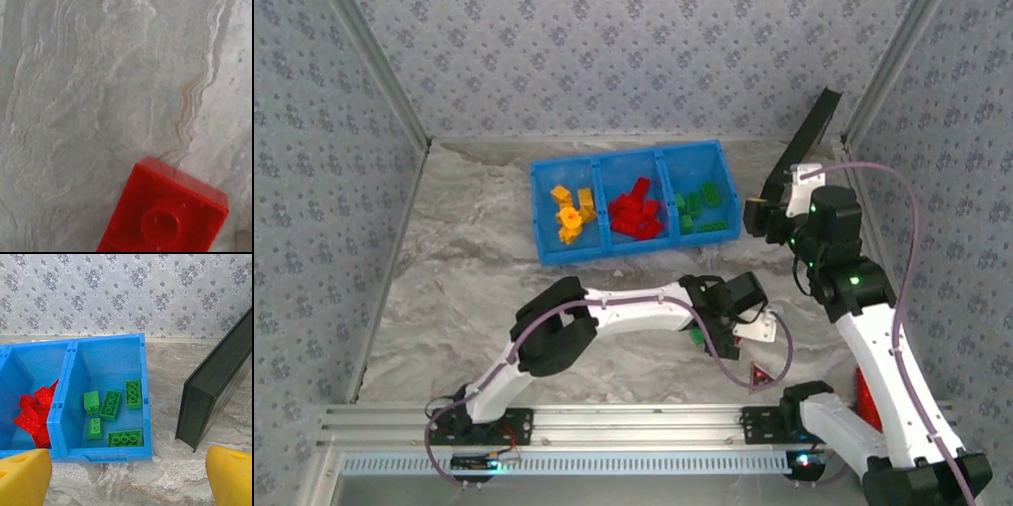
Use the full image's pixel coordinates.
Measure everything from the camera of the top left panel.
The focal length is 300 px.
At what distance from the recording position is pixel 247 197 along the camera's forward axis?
0.107 metres

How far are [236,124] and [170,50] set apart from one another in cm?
3.7

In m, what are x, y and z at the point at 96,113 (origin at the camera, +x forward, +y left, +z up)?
(0.123, 0.012, 0.005)

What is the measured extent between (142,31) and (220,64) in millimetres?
32

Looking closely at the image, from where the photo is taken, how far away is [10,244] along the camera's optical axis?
0.456 feet

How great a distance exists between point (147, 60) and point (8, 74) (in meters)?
0.064

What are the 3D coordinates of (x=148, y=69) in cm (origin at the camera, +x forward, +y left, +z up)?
(11.6, -0.9, 2.2)

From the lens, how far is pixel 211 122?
4.33 inches

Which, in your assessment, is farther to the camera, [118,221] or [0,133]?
[0,133]

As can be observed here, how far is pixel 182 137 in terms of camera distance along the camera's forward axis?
113 millimetres

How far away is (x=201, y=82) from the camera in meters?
0.110

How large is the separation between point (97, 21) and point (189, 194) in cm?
7.6

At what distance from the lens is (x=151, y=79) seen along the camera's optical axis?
4.56 inches

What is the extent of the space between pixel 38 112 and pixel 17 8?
0.154ft

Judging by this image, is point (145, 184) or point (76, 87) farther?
point (76, 87)

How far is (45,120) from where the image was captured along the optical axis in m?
0.130

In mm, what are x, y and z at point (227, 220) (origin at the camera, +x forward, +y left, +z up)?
(110, -37, -35)

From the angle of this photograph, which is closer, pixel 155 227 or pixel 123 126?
pixel 155 227

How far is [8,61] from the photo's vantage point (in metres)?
0.135

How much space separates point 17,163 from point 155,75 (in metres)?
0.073

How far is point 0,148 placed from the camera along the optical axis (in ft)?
0.453
